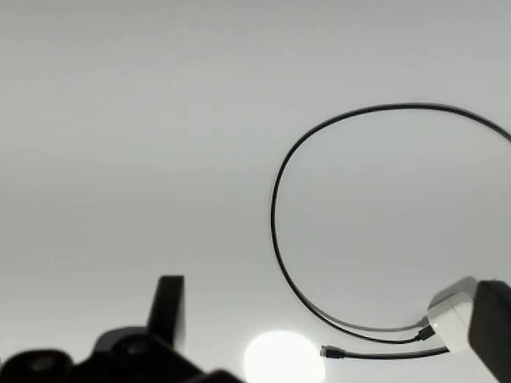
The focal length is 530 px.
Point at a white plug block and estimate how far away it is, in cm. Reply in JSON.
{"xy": [452, 312], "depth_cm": 51.9}
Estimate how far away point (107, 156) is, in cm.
58.6
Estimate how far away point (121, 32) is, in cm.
54.5
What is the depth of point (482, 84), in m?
0.484
